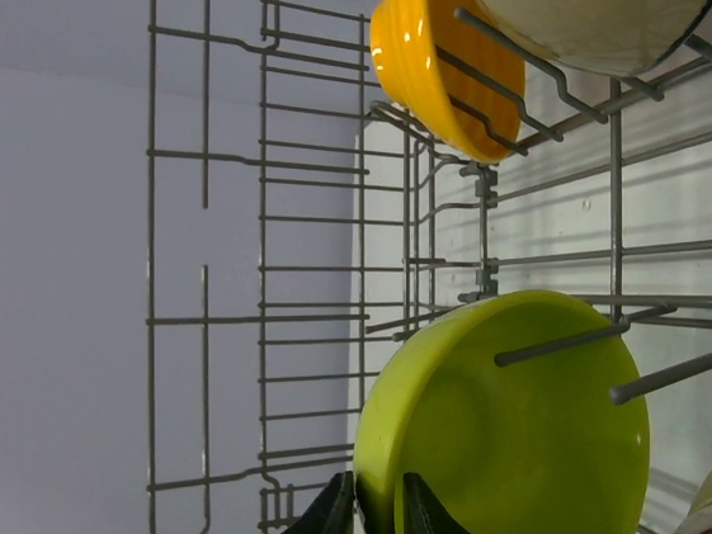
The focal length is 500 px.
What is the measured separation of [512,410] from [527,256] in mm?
159

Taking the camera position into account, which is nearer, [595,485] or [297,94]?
[595,485]

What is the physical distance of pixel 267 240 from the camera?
707mm

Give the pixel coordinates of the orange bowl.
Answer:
[441, 57]

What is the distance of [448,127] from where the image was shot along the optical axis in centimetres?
17.7

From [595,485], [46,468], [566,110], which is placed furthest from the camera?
[46,468]

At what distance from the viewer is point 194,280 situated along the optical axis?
68.8 centimetres

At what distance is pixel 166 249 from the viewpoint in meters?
0.671

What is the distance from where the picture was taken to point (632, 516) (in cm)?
14.1

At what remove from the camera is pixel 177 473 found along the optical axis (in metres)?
0.701

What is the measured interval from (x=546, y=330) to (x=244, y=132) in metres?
0.598

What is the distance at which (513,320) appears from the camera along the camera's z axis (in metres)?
0.151

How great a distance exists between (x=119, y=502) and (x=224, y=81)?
583 millimetres

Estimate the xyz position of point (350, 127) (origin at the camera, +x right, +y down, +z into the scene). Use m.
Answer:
(-0.006, -0.197, 0.715)

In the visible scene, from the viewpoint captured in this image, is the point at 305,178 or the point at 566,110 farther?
the point at 305,178

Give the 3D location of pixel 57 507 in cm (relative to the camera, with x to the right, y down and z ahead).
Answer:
(-39.4, 31.9, 66.0)

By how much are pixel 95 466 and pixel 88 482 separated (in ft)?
0.078

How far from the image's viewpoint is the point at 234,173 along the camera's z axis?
0.681 m
